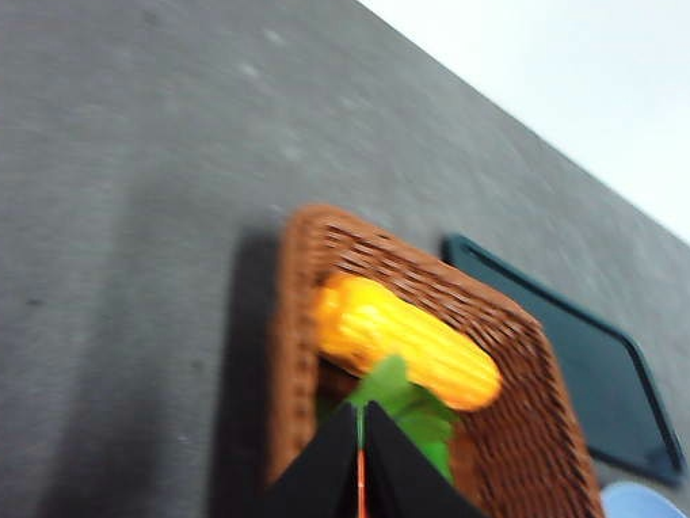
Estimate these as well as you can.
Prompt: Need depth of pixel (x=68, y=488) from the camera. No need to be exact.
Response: About 229 millimeters

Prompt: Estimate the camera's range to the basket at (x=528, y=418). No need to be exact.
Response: About 360 millimeters

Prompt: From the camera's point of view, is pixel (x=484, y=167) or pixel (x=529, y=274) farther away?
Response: Pixel (x=484, y=167)

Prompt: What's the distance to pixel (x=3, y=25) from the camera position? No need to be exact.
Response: About 346 millimeters

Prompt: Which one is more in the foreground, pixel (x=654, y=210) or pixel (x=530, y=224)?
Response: Pixel (x=530, y=224)

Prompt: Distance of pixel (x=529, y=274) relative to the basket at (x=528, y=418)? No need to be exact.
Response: About 249 millimeters

